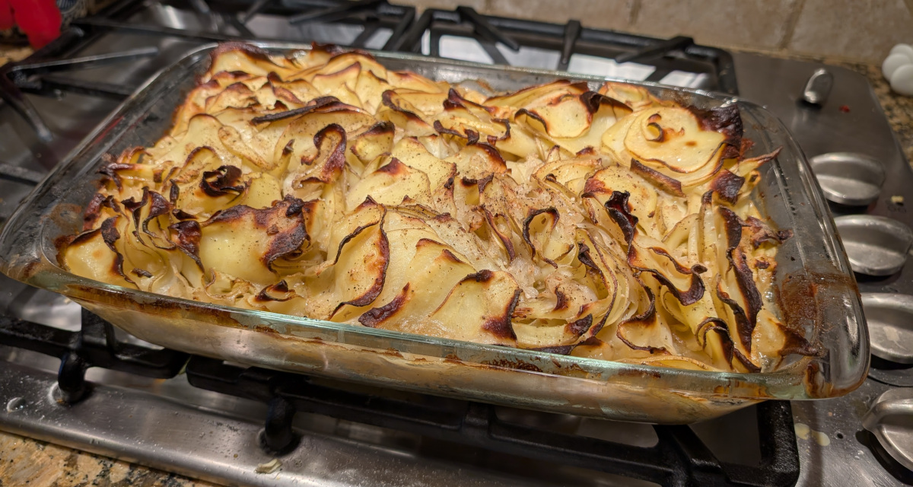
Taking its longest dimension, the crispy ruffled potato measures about 306 millimetres.
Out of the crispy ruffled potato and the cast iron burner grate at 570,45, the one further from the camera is the cast iron burner grate.
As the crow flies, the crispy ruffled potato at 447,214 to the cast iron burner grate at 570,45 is 228 millimetres.
